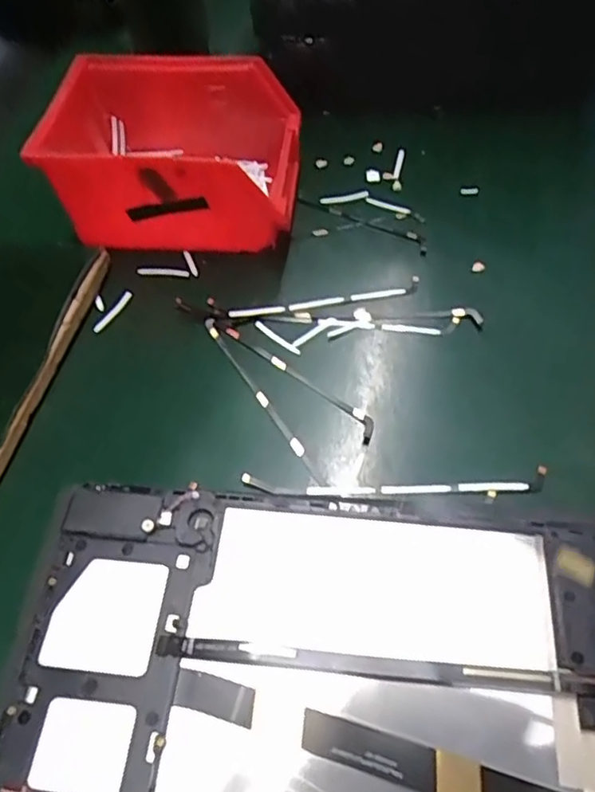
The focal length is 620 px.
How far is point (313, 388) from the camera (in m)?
0.330
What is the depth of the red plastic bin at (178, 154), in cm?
38.5
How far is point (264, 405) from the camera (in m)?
0.325
